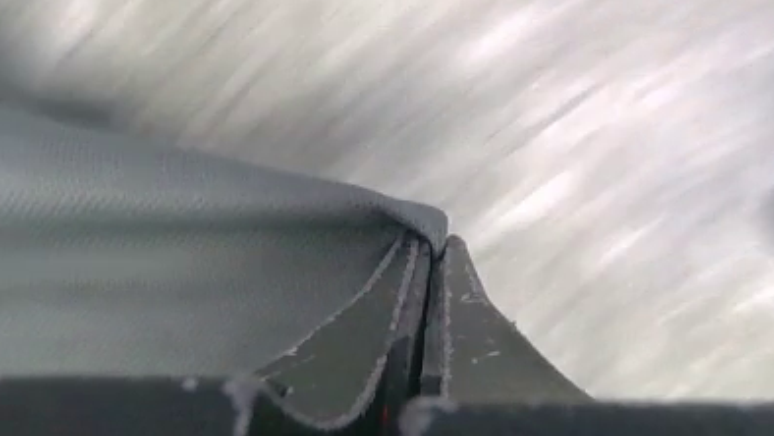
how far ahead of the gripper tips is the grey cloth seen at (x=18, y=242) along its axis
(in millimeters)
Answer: 45 millimeters
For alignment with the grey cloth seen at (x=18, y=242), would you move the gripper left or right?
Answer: left
